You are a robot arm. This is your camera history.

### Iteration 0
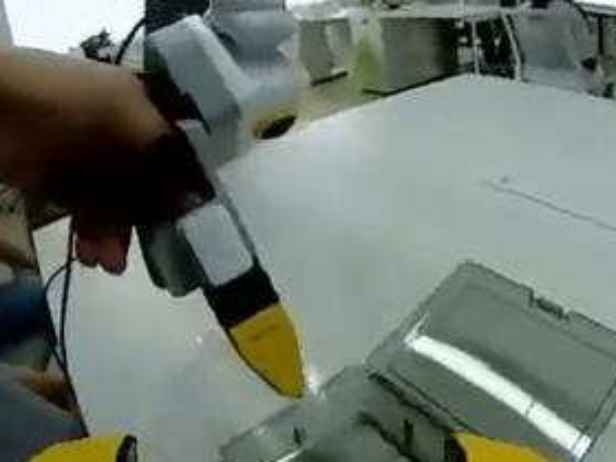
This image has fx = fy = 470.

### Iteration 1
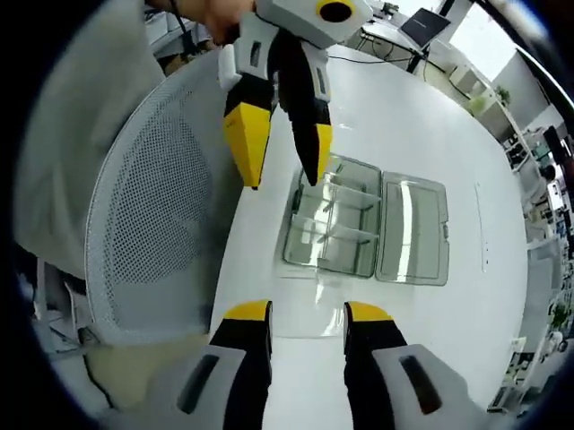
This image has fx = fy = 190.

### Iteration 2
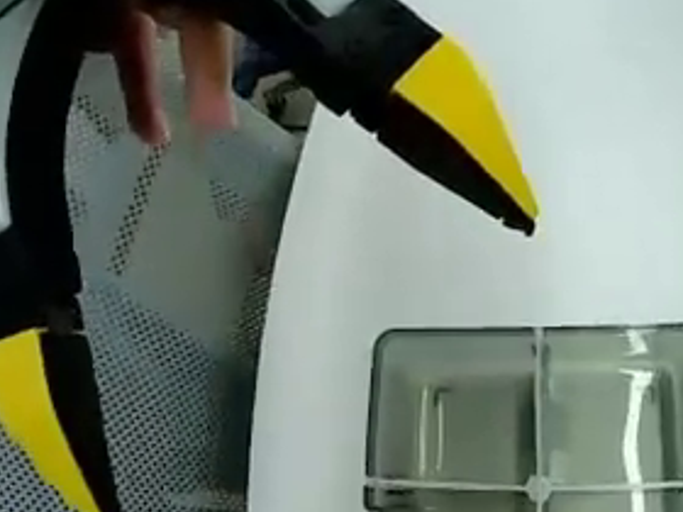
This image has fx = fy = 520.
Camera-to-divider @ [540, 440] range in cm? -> 18
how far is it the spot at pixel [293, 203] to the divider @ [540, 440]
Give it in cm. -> 18
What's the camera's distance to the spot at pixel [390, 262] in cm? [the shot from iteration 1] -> 23
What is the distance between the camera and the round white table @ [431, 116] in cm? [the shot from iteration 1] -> 43
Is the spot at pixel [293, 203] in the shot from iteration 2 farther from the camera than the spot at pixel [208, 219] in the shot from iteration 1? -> Yep
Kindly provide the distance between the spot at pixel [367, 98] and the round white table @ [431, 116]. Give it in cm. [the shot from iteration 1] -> 25
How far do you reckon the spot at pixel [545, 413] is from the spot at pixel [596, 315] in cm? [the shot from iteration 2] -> 5
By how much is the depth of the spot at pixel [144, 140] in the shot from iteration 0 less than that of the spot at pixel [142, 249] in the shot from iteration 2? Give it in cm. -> 7
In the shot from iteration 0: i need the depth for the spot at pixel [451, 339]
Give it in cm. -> 32
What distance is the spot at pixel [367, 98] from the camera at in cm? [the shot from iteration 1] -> 39
